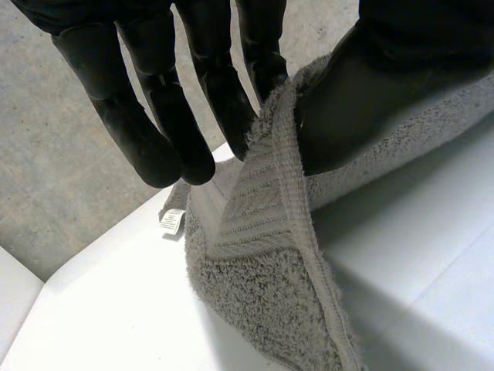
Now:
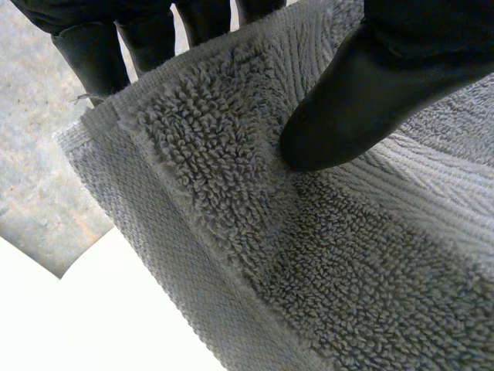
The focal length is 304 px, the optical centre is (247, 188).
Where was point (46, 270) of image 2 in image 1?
[33, 274]
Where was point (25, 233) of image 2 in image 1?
[17, 238]
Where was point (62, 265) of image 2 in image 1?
[47, 270]
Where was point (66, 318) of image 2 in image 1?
[45, 315]
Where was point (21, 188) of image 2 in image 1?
[18, 198]
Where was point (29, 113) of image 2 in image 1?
[30, 132]
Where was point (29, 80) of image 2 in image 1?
[33, 104]
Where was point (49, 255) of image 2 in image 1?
[36, 260]
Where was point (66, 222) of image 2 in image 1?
[55, 231]
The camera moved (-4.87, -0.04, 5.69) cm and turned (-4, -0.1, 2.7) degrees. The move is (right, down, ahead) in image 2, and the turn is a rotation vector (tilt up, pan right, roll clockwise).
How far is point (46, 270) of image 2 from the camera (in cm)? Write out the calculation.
In image 1: (33, 274)
Lens distortion: small
Without the rotation = (33, 274) rotated by (4, 0.1, -2.7) degrees = (41, 261)
Shift in y = 261 − 270 = -9 px, too small to triangulate
Estimated depth ≈ 50.9 cm
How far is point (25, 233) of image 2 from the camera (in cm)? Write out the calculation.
In image 1: (17, 238)
Lens distortion: small
Without the rotation = (17, 238) rotated by (4, 0.1, -2.7) degrees = (22, 227)
Shift in y = 227 − 233 = -6 px, too small to triangulate
Estimated depth ≈ 50.1 cm
